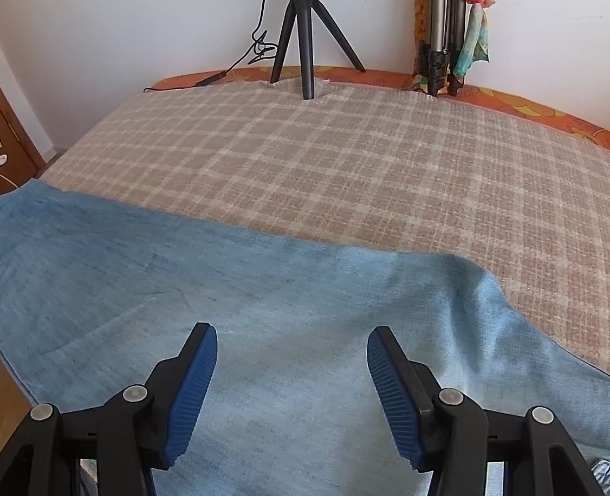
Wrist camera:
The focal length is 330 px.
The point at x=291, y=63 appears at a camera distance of 0.505 m.
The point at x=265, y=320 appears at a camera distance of 0.235 m.
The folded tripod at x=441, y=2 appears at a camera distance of 0.306 m.
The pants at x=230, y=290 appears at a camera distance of 0.251 m.
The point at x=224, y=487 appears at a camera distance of 0.161 m.
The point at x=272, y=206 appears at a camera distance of 0.314 m.
